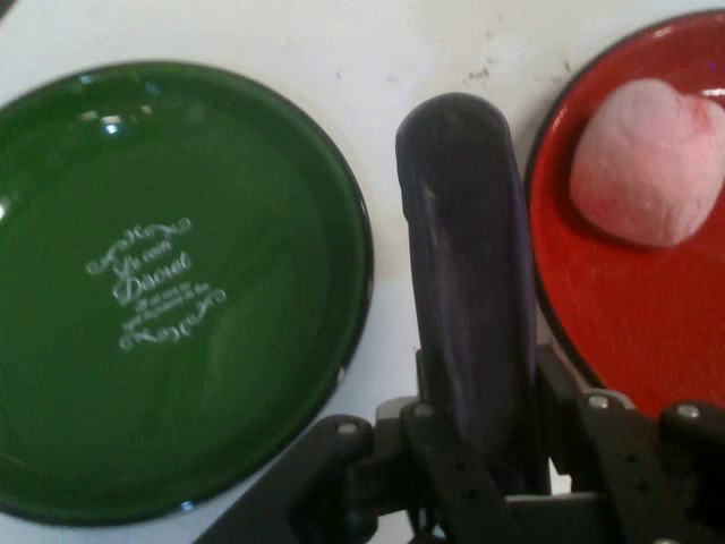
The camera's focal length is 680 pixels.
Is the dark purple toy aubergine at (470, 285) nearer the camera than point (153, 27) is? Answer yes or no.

yes

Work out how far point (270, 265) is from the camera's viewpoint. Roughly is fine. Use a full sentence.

The estimated depth of point (270, 265) from the camera is 34 cm.

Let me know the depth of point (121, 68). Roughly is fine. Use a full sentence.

Relative to the camera, point (121, 68) sits at a depth of 34 cm.

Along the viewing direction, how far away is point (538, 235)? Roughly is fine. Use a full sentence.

From where the picture was taken, point (538, 235) is about 33 cm away.

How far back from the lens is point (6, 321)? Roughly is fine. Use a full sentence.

From the lens, point (6, 321) is about 33 cm away.

